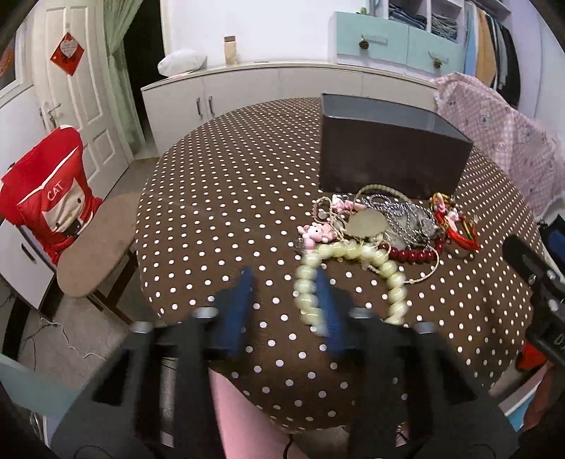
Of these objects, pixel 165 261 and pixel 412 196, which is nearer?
pixel 165 261

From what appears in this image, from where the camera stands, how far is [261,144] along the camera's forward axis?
0.857 feet

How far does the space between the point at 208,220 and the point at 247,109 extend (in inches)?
12.26

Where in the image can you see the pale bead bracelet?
(353, 254)

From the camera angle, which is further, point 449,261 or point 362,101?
point 362,101

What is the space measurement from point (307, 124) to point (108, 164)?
2003 millimetres

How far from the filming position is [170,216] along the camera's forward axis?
169 millimetres

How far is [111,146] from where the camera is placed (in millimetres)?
1464

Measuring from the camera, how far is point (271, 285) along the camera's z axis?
12.4 centimetres

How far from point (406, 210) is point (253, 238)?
0.379 feet

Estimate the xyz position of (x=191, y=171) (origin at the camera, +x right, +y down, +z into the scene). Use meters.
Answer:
(-0.102, -0.053, 0.223)

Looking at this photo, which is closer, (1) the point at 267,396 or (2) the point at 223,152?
(1) the point at 267,396

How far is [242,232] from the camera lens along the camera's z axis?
155mm

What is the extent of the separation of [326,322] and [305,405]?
0.153ft

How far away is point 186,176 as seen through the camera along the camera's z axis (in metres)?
0.215

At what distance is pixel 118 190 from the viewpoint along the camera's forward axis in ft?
4.856

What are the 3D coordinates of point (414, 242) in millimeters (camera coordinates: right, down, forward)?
(91, 17, 134)

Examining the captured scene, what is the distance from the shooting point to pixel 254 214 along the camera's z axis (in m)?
0.168
